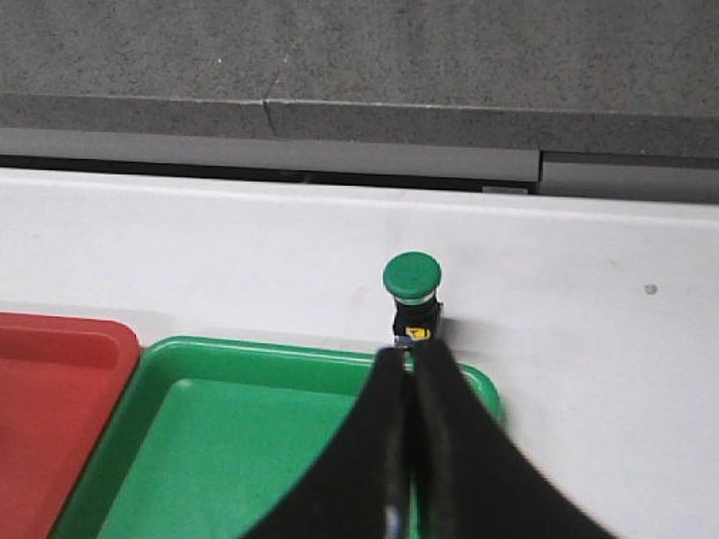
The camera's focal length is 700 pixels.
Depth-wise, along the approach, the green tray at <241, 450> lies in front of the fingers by 0.27 meters.
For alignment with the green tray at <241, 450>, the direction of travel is left.
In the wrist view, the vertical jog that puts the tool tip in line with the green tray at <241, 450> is 0.24 meters down.
